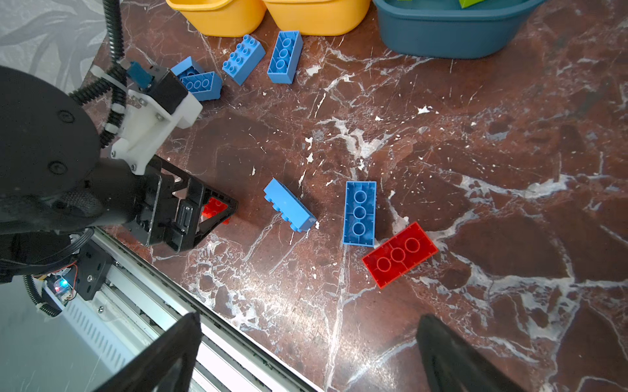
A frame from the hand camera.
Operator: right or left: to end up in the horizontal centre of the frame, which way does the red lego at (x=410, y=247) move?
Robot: left
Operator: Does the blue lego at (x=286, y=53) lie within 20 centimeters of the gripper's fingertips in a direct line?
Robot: no
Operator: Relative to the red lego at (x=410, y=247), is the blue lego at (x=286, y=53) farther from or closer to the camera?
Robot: farther
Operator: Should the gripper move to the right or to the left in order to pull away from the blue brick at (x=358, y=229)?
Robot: left
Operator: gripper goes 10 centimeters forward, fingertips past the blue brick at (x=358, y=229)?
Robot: no
